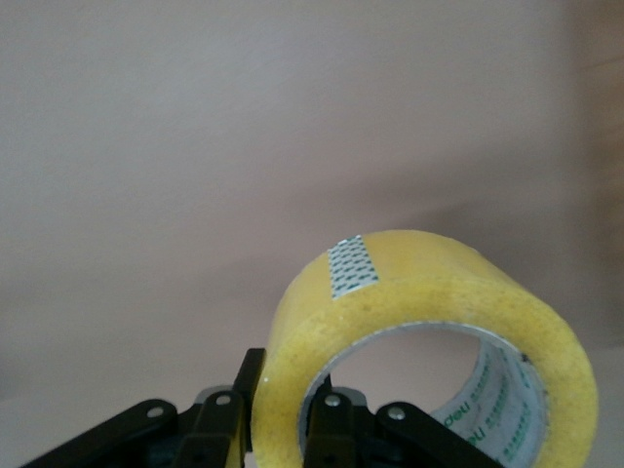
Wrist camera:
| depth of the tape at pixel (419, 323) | 11.2 centimeters. |
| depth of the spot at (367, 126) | 28.1 centimeters. |
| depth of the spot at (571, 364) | 11.7 centimeters. |
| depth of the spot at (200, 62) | 27.9 centimeters. |
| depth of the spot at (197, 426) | 10.6 centimeters. |
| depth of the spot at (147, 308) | 33.8 centimeters. |
